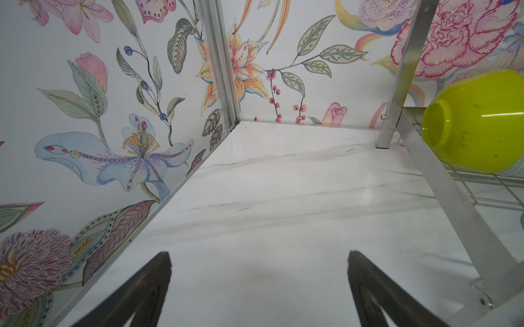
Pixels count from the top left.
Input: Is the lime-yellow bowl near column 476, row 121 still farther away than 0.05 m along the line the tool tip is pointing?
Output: yes
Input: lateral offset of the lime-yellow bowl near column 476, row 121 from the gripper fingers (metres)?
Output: 0.235 m right
